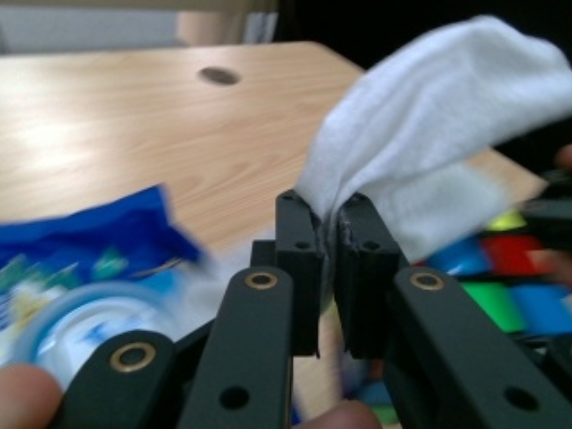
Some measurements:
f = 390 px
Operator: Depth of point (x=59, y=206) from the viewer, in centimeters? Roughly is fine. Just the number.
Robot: 26
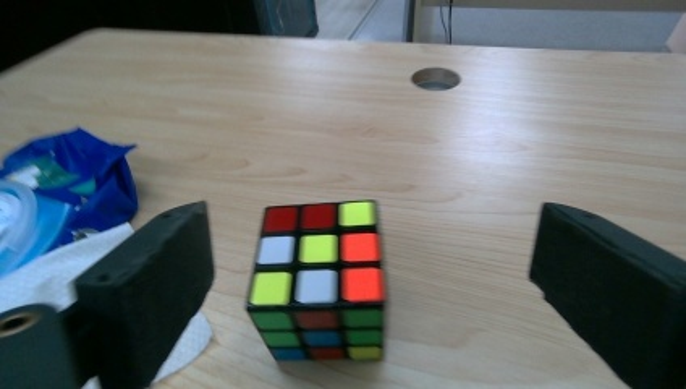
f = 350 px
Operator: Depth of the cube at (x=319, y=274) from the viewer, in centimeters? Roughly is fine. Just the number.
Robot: 14
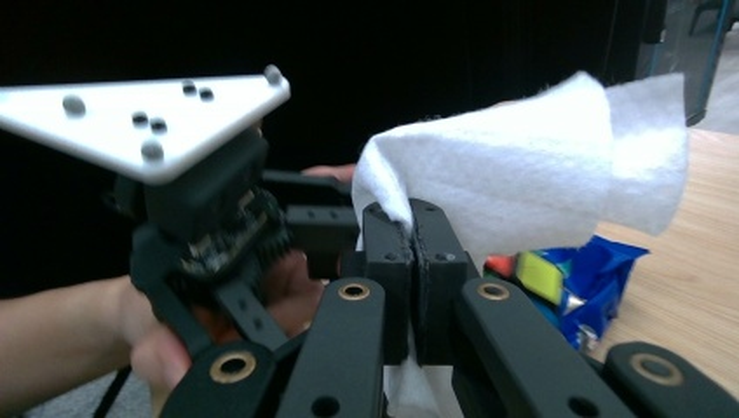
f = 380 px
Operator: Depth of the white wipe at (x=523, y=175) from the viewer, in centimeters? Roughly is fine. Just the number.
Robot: 10
